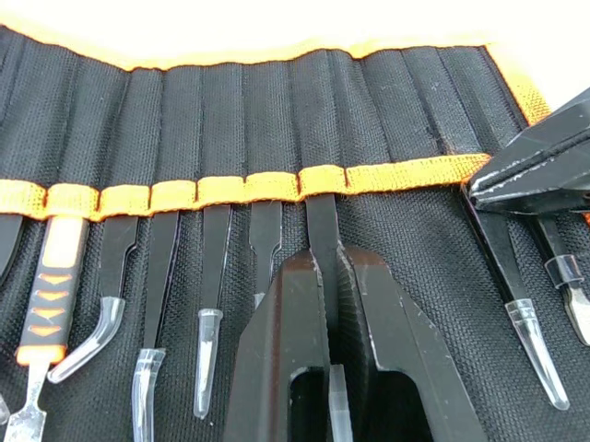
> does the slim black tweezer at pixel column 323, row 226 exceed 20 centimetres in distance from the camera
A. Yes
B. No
B
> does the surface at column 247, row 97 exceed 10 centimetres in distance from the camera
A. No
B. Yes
B
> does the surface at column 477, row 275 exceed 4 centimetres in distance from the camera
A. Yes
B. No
A
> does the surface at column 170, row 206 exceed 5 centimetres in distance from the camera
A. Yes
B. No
A
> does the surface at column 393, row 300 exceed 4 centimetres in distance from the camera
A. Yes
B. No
A
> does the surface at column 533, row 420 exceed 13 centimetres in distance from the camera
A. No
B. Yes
A
